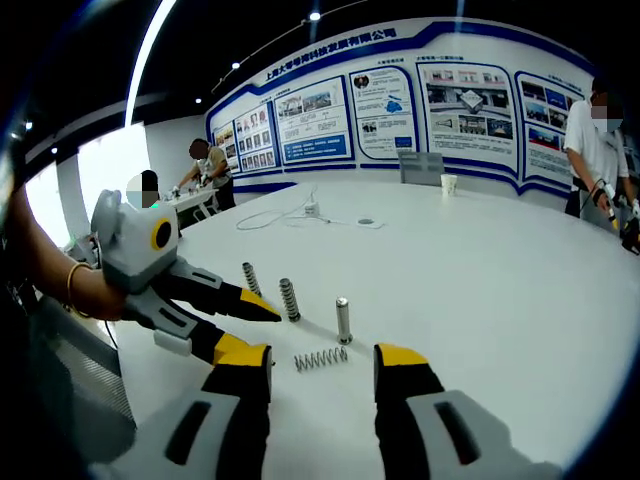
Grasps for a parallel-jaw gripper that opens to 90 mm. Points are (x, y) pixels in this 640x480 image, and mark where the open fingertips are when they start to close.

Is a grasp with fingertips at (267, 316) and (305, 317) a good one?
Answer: No

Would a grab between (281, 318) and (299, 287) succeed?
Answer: Yes

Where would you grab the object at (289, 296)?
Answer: [[277, 300], [303, 303]]

